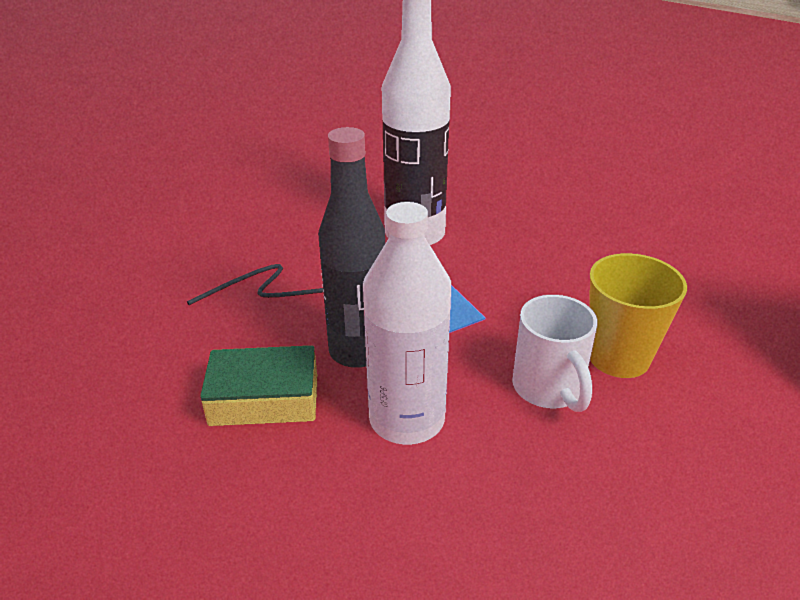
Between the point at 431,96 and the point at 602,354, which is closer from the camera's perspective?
the point at 602,354

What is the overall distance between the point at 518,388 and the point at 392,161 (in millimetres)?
305

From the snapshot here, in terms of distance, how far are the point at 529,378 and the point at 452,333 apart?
0.390ft

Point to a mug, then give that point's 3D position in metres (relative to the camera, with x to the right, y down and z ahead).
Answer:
(555,359), at (0.135, 0.052, 0.616)

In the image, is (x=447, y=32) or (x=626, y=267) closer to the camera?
(x=626, y=267)

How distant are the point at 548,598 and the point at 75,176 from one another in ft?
2.817

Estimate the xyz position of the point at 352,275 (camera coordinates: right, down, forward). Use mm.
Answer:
(-42, -22, 629)

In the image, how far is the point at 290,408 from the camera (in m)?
0.627

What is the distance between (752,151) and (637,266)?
523 mm

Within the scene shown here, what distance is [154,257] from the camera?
85.1 centimetres

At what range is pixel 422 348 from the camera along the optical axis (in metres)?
0.554

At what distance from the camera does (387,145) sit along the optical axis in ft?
2.636

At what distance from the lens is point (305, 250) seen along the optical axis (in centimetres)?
86.1

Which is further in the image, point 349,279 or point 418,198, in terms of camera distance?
point 418,198

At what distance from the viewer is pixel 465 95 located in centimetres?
124.7

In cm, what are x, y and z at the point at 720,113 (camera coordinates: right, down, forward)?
(53.2, -31.0, 117.8)

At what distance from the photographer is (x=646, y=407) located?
2.140ft

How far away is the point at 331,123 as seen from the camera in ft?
3.792
